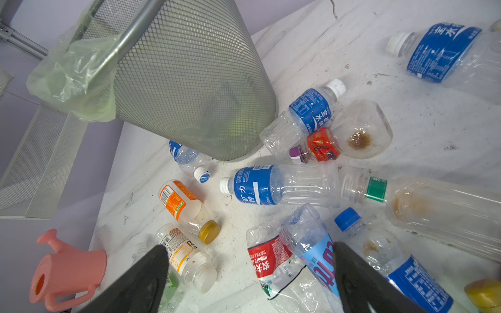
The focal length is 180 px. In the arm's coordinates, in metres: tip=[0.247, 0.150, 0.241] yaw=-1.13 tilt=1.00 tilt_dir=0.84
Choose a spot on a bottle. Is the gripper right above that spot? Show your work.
Bottle: pixel (180, 201)
Spot straight below the gripper: (307, 243)
Gap right in the image ~ -0.255 m
Gap up in the image ~ 0.069 m
Image right, in the arm's axes = (cos(yaw), sin(yaw)) = (cos(-1.13), sin(-1.13)) = (0.427, -0.904)
Image up, in the arm's axes = (-sin(yaw), cos(yaw)) = (0.904, 0.427)
Move = gap right * image right + gap up * image up = -0.255 * (0.427, -0.904) + 0.069 * (0.904, 0.427) = (-0.047, 0.260) m
New position = tip + move = (0.247, 0.150) + (-0.047, 0.260) = (0.200, 0.410) m
Length of the move = sqrt((-0.047)**2 + 0.260**2) = 0.264 m
Lined up (within 0.02 m)? 0.264 >= 0.02, so no
